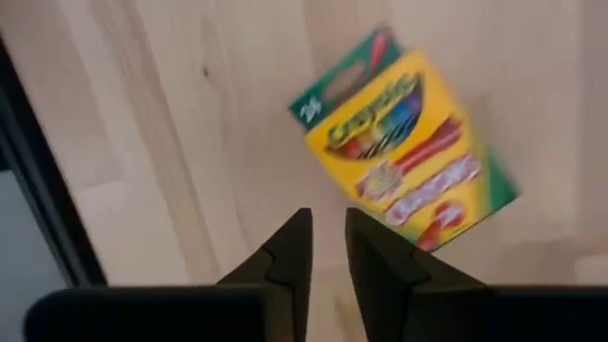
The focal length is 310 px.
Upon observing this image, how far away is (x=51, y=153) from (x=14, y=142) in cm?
2.3

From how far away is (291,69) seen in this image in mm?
177

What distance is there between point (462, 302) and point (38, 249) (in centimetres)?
28.9

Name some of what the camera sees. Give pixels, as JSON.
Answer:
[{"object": "green-and-yellow crayon box", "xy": [404, 142]}]

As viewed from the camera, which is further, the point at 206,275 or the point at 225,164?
the point at 206,275

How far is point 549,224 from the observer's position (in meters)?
0.19

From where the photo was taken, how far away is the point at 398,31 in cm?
16.7

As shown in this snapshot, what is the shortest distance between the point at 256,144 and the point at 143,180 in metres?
0.08

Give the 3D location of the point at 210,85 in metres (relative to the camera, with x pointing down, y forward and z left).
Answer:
(-0.050, 0.184, 0.055)

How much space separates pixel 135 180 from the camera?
0.20 metres

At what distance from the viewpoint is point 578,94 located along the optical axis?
16.7 cm

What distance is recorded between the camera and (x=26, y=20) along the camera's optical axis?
183 mm

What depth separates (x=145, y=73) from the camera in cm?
18.5

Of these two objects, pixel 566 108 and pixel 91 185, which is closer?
pixel 566 108

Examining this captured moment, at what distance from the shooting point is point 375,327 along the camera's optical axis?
0.252ft

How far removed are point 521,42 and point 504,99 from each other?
1.18 inches

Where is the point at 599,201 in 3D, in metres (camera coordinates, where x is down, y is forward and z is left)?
(0.020, 0.181, -0.176)

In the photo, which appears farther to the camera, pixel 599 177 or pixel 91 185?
pixel 91 185
